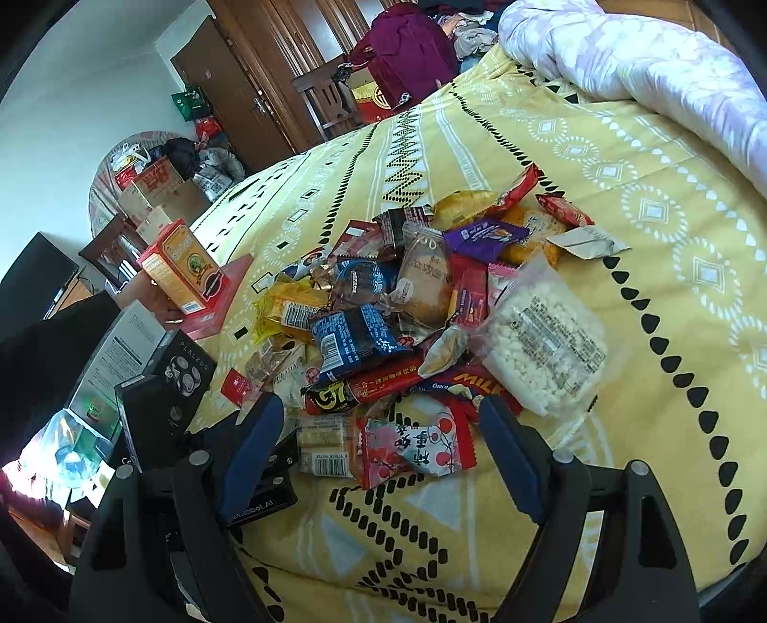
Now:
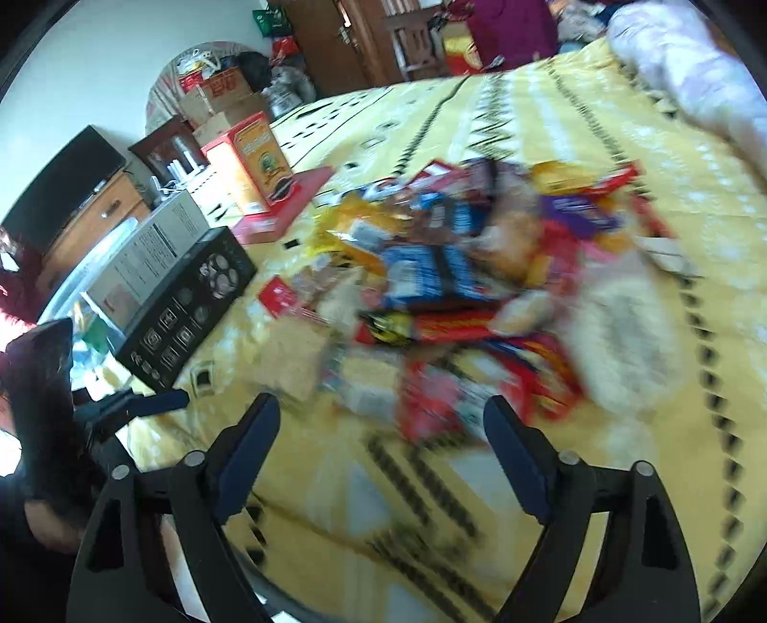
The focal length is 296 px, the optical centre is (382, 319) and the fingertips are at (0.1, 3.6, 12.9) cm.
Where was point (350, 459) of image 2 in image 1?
[323, 515]
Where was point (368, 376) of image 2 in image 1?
[322, 442]
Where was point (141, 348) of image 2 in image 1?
[129, 452]
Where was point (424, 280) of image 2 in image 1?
[348, 348]
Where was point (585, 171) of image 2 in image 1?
[487, 192]
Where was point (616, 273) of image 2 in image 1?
[523, 285]
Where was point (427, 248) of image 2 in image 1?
[349, 315]
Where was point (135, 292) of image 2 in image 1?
[113, 402]
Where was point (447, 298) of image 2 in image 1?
[373, 358]
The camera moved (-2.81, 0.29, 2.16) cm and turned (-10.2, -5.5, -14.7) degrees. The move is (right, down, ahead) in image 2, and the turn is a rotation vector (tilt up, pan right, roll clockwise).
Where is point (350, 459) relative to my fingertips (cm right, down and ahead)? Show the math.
Match in image 1: (323, 515)
Lens distortion: too large to triangulate
Depth by eye ≈ 14.6 cm
Right of the camera ≈ -1.7 cm
Down from the camera ≈ 7.6 cm
From the fingertips = (right, down, depth) - fingertips = (-1.7, 7.6, 14.6) - (0.1, 3.6, 12.9) = (-1.8, 4.0, 1.7) cm
Would closing now pinch that exact spot? no
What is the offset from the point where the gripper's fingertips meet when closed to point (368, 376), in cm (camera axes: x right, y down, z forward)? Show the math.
Match in image 1: (322, 442)
Lens distortion: too large to triangulate
Depth by eye ≈ 16.2 cm
Right of the camera = (x - centre x) · depth / focal length = (368 - 382) · 16.2 / 296 = -0.8 cm
Down from the camera = (y - centre y) · depth / focal length = (376 - 319) · 16.2 / 296 = 3.1 cm
From the fingertips = (right, down, depth) - fingertips = (-0.8, 3.1, 16.2) - (0.1, 3.6, 12.9) = (-0.9, -0.5, 3.3) cm
Would closing now pinch that exact spot? no
